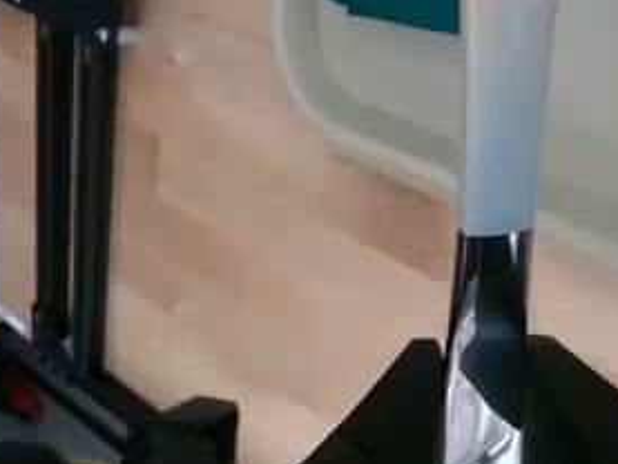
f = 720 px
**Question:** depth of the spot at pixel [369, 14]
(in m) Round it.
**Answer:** approximately 0.38 metres

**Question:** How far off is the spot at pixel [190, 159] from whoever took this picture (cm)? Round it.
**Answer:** approximately 53 centimetres

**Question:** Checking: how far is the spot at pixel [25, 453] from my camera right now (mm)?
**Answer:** approximately 179 millimetres

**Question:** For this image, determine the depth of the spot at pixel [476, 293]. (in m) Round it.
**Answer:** approximately 0.09 metres

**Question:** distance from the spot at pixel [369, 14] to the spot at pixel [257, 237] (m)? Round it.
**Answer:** approximately 0.18 metres

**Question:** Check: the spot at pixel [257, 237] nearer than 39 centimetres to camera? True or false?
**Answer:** false

